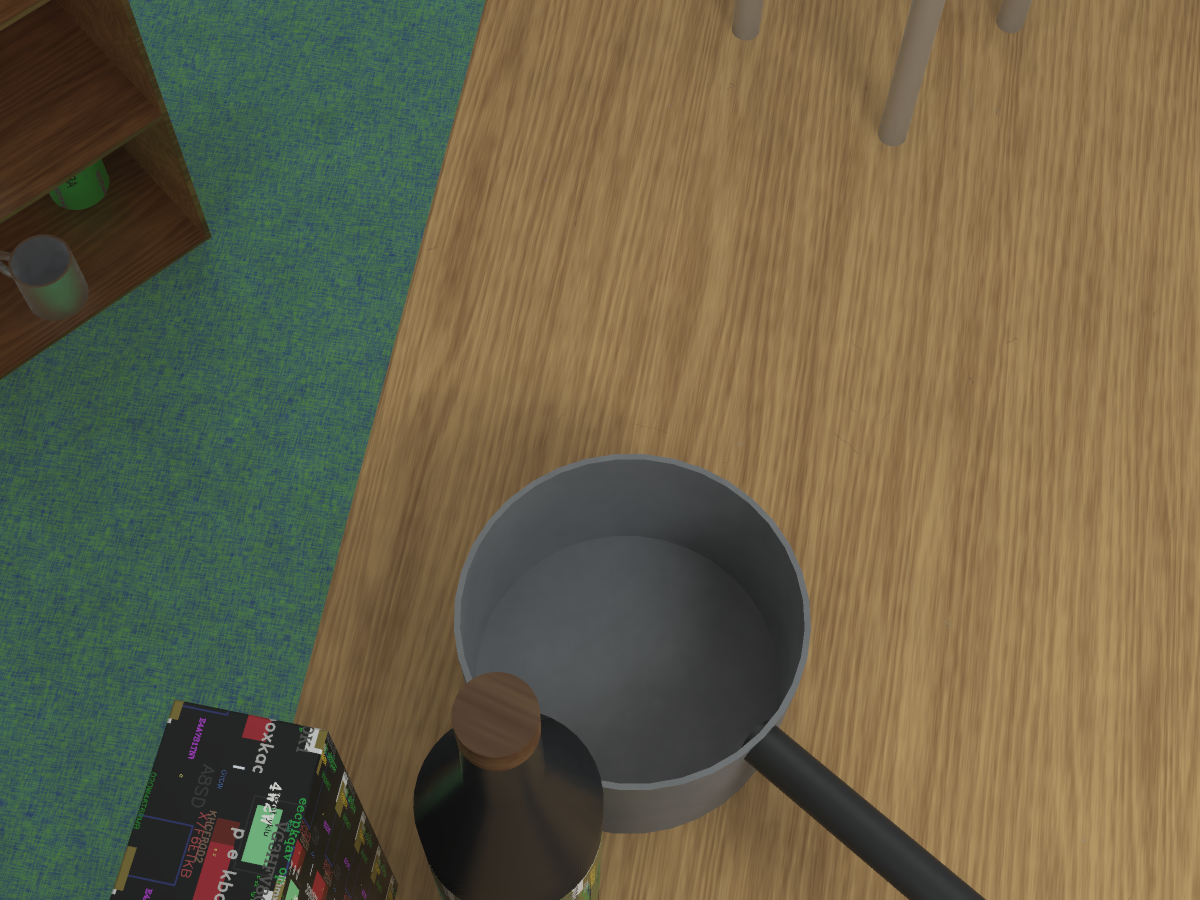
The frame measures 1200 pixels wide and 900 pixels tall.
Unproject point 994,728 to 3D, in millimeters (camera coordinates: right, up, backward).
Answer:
(205, -145, -892)

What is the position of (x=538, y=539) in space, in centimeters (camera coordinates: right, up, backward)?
(-3.2, -4.7, -90.1)

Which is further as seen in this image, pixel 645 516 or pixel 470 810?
pixel 645 516

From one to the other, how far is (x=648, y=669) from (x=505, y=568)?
9.2cm

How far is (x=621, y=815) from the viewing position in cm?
82.8

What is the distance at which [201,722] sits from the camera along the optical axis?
61.5 cm

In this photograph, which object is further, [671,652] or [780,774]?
[671,652]

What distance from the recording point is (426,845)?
67.4cm

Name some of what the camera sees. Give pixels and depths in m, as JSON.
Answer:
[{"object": "bottle", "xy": [509, 801], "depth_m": 0.626}]

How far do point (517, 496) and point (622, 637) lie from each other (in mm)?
113

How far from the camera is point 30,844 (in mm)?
1770

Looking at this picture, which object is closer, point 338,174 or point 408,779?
point 408,779

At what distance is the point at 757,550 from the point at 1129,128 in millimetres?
399

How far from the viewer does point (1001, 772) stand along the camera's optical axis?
0.88m

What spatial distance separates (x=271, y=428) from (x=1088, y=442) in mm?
1209

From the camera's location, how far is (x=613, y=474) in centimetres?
86.7

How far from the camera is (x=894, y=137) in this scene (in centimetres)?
104.5

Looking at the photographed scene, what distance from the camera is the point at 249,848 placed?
59.6 centimetres
